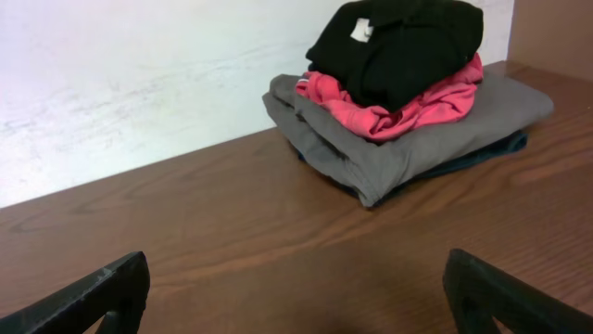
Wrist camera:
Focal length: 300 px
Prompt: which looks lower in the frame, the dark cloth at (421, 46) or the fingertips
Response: The fingertips.

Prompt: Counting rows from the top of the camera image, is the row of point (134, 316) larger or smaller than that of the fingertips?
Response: Larger.

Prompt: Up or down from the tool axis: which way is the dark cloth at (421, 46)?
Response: Up.

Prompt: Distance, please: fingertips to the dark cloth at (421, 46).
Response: Roughly 12.3 inches.

